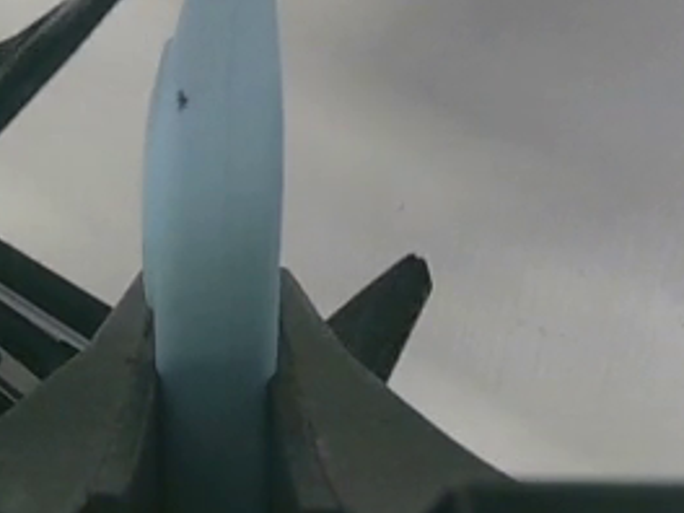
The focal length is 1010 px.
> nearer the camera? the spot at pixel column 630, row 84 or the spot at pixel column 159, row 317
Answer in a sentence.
In this photo, of the spot at pixel column 630, row 84 and the spot at pixel column 159, row 317, the one closer to the camera is the spot at pixel column 159, row 317.
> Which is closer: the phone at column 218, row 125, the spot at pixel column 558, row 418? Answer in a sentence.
Measured from the camera, the closer of the phone at column 218, row 125 and the spot at pixel column 558, row 418 is the phone at column 218, row 125.
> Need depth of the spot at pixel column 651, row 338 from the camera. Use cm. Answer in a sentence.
The camera depth at the spot at pixel column 651, row 338 is 32.7 cm.
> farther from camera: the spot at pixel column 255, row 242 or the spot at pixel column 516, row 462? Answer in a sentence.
Out of the spot at pixel column 255, row 242 and the spot at pixel column 516, row 462, the one further from the camera is the spot at pixel column 516, row 462.
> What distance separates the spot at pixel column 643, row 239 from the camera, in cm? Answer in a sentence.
Along the camera's viewing axis, the spot at pixel column 643, row 239 is 32.1 cm out.
